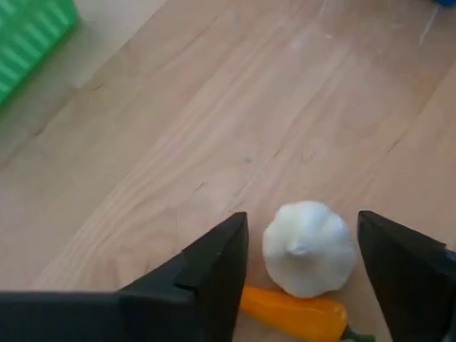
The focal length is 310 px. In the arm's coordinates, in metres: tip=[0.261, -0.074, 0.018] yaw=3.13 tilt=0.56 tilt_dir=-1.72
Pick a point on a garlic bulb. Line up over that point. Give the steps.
Garlic bulb: at (309, 251)
Going straight down, the gripper lands at: (299, 228)
Error right in the picture ~ 0.003 m
Error up in the picture ~ -0.008 m
Picture right, in the arm's axes = (cos(yaw), sin(yaw)) = (cos(3.13), sin(3.13)) = (-1.000, 0.012)
Picture up, in the arm's axes = (-sin(yaw), cos(yaw)) = (-0.012, -1.000)
Move = error right * picture right + error up * picture up = 0.003 * (-1.000, 0.012) + (-0.008) * (-0.012, -1.000) = (-0.003, 0.008) m
Target = tip + move = (0.261, -0.074) + (-0.003, 0.008) = (0.258, -0.066) m
Length of the move = sqrt((-0.003)**2 + 0.008**2) = 0.009 m
Lined up before moving (within 0.02 m)? 0.009 < 0.02, so yes
